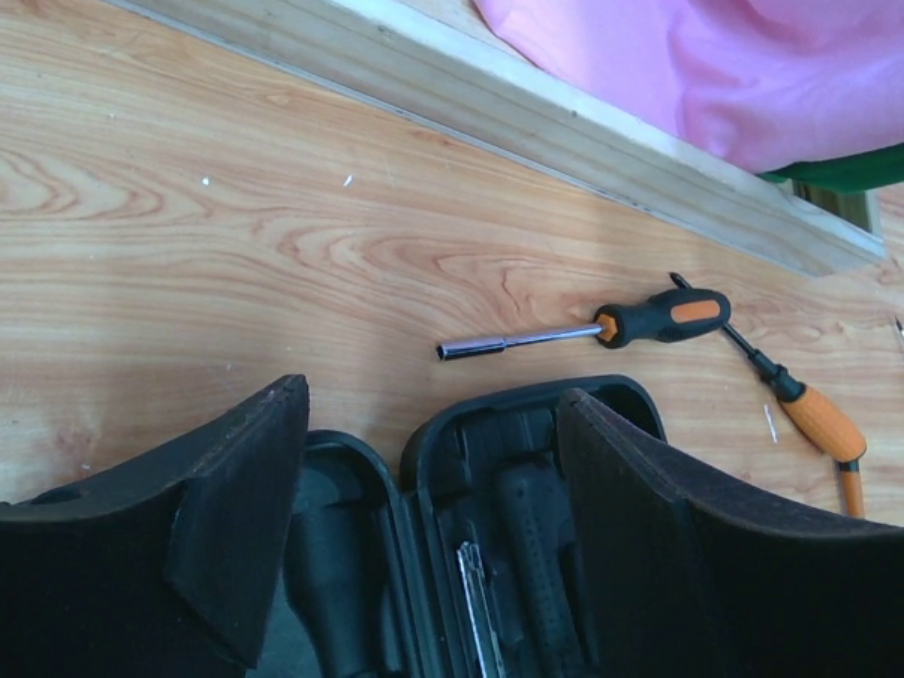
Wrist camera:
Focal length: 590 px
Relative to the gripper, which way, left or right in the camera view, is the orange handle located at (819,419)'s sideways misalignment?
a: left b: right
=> b
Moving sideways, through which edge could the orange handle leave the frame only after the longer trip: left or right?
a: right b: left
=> b
